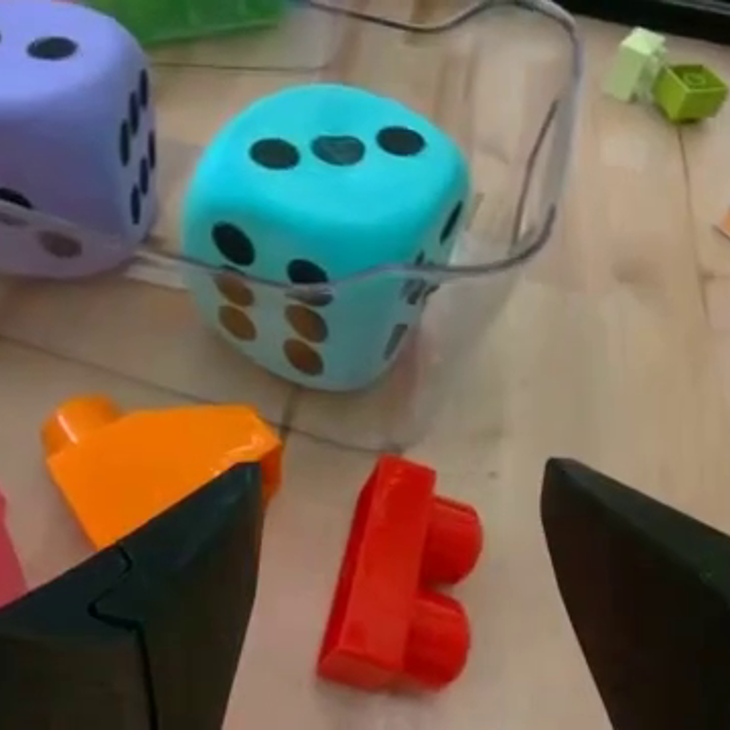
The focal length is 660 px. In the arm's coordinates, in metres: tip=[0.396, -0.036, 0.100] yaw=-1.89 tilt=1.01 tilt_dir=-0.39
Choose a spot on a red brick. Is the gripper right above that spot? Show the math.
Red brick: pixel (398, 574)
Going straight down, the gripper lands at: (351, 633)
Gap right in the picture ≈ 0.014 m
Gap up in the picture ≈ 0.016 m
Picture right, in the arm's axes = (cos(yaw), sin(yaw)) = (cos(-1.89), sin(-1.89)) = (-0.314, -0.949)
Picture up, in the arm's axes = (-sin(yaw), cos(yaw)) = (0.949, -0.314)
Move = gap right × picture right + gap up × picture up = 0.014 × (-0.314, -0.949) + 0.016 × (0.949, -0.314) = (0.011, -0.018) m
Target = tip + move = (0.396, -0.036) + (0.011, -0.018) = (0.407, -0.054) m
Distance to move = √(0.011² + (-0.018)²) = 0.021 m
Lined up (within 0.02 m)? 0.021 ≥ 0.02, so no
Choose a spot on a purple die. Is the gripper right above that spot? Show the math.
Purple die: pixel (21, 130)
Going straight down, the gripper lands at: (351, 633)
Gap right in the picture ≈ -0.116 m
Gap up in the picture ≈ 0.144 m
Picture right, in the arm's axes = (cos(yaw), sin(yaw)) = (cos(-1.89), sin(-1.89)) = (-0.314, -0.949)
Picture up, in the arm's axes = (-sin(yaw), cos(yaw)) = (0.949, -0.314)
Move = gap right × picture right + gap up × picture up = -0.116 × (-0.314, -0.949) + 0.144 × (0.949, -0.314) = (0.173, 0.065) m
Target = tip + move = (0.396, -0.036) + (0.173, 0.065) = (0.569, 0.029) m
Distance to move = √(0.173² + 0.065²) = 0.185 m
Lined up (within 0.02 m)? 0.185 ≥ 0.02, so no
